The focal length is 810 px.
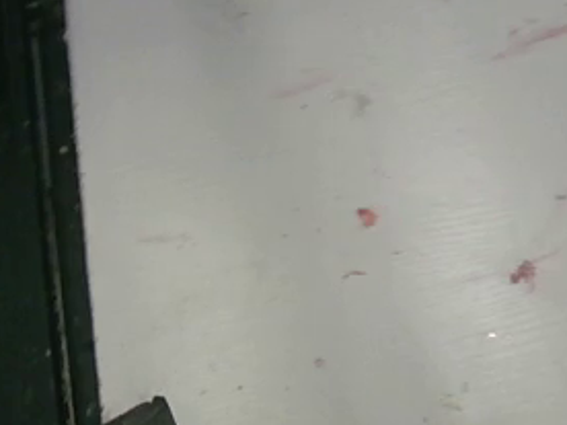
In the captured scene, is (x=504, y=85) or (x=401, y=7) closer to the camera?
(x=504, y=85)

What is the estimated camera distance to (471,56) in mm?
481

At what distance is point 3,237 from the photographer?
498mm

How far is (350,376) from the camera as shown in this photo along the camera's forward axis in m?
0.41

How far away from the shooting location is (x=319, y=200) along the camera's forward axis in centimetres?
46.2

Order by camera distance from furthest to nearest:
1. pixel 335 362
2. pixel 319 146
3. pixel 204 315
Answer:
pixel 319 146 → pixel 204 315 → pixel 335 362

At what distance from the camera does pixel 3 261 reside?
19.34 inches

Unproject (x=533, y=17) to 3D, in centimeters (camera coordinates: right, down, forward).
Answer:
(15.0, -11.8, 48.4)

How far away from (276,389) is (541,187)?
180mm

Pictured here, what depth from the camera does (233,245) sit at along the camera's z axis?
1.514ft

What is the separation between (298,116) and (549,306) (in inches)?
7.31

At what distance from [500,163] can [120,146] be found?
223 mm

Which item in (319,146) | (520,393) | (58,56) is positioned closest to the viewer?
(520,393)

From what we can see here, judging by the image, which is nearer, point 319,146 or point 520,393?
point 520,393

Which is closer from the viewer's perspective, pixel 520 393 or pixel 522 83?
pixel 520 393

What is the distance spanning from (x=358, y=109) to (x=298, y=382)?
0.17m

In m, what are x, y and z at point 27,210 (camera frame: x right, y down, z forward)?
(-0.145, 0.001, 0.503)

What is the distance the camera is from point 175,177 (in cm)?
49.0

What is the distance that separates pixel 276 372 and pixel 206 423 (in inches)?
1.73

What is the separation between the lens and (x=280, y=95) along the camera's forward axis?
0.50 m

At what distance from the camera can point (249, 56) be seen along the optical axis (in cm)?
51.6

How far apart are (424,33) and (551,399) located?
235mm

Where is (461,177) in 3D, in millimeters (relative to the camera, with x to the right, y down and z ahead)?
(99, -20, 448)
